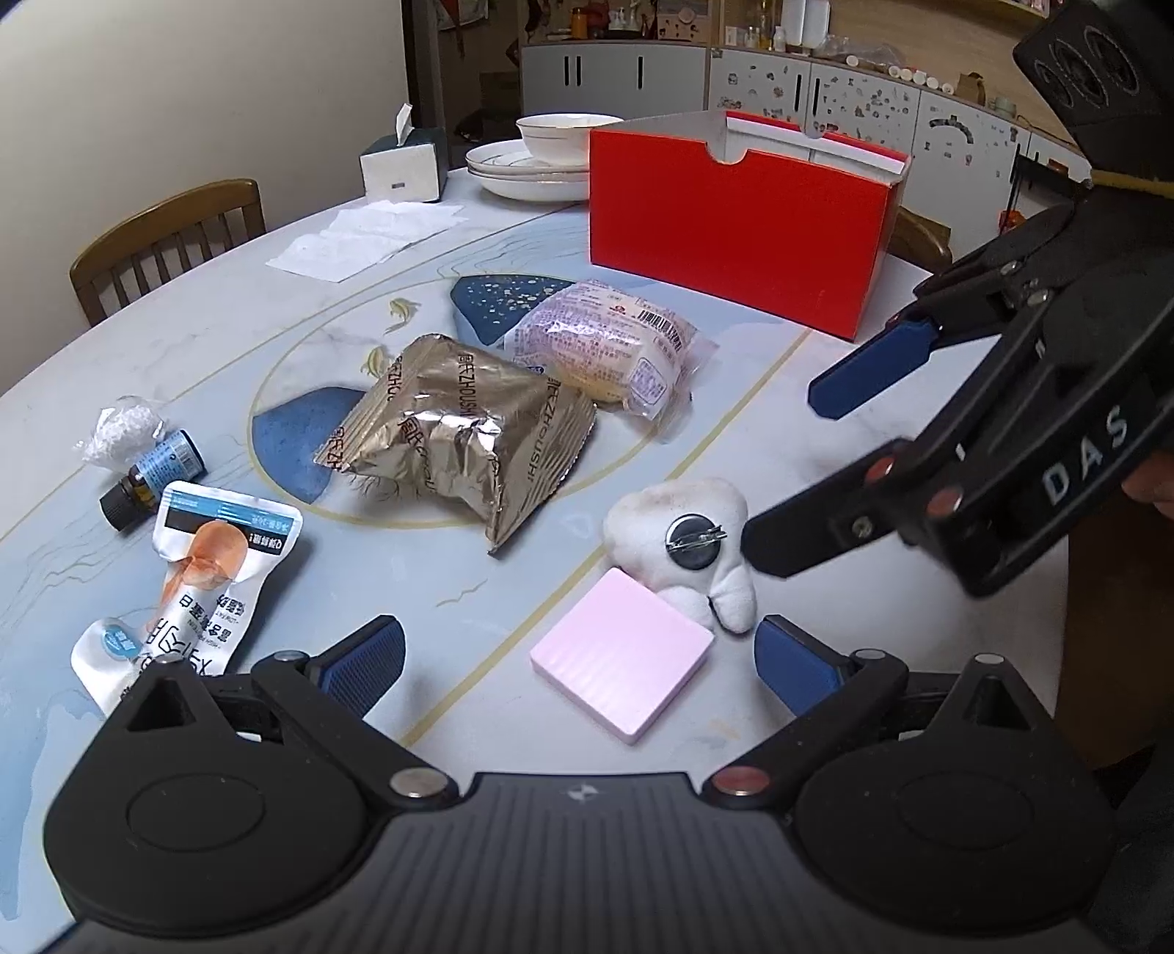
How far from the camera would you say the crumpled gold foil bag is, in millimetres?
Answer:
Around 194 mm
How far from the camera would you say the small dark bottle is, in millimetres?
Answer:
Around 212 mm
How far from the camera would you say the white snack pouch is, in millimetres?
Answer:
Around 172 mm
How far from the camera would you say the red box is, in millimetres?
Answer:
Around 317 mm
Grasp planning: width of the crumpled gold foil bag, in millimetres?
Answer:
Around 91 mm
